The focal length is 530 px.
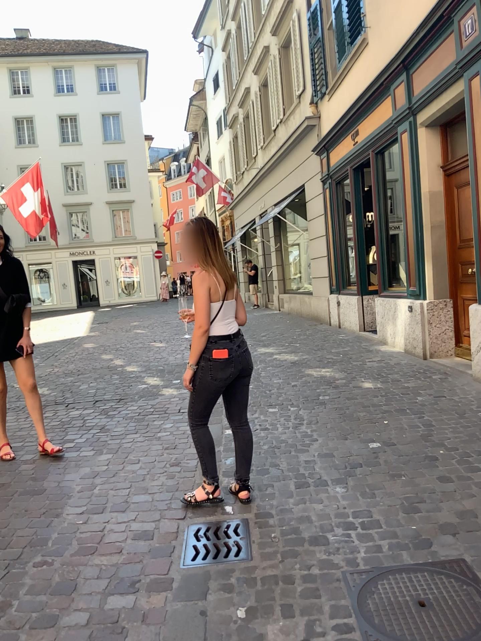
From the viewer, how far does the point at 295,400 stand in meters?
4.90

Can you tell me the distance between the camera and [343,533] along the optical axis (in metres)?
2.50

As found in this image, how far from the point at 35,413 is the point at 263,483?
178 cm

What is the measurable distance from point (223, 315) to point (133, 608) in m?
1.38

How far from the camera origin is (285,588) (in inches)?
83.6

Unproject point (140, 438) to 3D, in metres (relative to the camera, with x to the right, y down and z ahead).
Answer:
(-0.78, 0.92, 4.11)

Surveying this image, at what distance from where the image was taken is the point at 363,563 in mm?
2246

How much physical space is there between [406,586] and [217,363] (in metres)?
1.32

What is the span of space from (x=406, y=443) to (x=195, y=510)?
1.55 m

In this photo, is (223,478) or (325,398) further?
(325,398)

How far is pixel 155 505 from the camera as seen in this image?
2943 millimetres

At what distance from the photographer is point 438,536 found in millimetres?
2396

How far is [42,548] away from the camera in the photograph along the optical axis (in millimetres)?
2559

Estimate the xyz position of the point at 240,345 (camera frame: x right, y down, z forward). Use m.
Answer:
(-0.01, 0.15, 2.88)

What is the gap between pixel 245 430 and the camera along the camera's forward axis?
2.94 meters

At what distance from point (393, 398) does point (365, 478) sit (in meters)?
1.71

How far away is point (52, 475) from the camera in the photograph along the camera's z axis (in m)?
3.49

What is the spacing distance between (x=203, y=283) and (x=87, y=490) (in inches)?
57.9

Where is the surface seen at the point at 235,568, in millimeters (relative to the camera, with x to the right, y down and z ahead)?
(-26, 1076, 2299)
